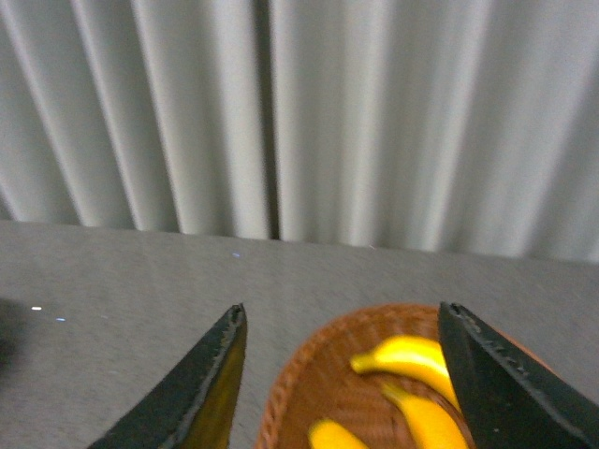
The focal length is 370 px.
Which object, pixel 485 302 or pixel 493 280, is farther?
pixel 493 280

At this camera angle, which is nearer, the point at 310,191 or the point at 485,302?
the point at 485,302

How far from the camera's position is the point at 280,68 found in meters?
0.469

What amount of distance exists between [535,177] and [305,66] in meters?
0.352

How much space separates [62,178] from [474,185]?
2.200ft

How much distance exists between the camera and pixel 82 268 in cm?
55.7

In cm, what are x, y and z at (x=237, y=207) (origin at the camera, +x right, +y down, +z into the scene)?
(-10.5, -3.6, 62.3)

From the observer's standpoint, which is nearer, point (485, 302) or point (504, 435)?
point (504, 435)

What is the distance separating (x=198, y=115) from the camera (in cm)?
55.4

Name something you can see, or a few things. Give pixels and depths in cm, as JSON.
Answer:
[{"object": "bananas", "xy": [408, 359], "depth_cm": 36.0}]

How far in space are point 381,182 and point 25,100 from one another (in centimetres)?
55.9

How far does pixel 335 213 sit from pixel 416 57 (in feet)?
0.832

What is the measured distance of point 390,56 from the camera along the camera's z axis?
0.460m

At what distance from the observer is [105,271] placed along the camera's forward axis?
55.2 centimetres

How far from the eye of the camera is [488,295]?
1.641 feet

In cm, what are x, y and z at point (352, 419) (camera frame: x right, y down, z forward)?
(4.8, 17.7, 34.4)

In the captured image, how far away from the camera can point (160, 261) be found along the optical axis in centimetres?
57.1

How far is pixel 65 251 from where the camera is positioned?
0.597 meters
